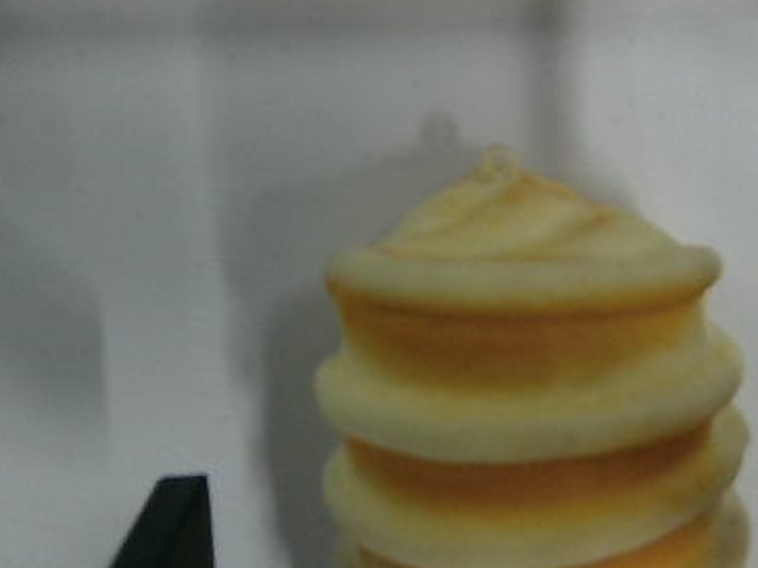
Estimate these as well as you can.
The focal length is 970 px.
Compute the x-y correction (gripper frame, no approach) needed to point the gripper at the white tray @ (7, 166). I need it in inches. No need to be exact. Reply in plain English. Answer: The offset is 3 inches to the left and 2 inches up.
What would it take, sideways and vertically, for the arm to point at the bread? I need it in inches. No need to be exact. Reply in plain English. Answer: 0 inches to the right and 1 inch up.
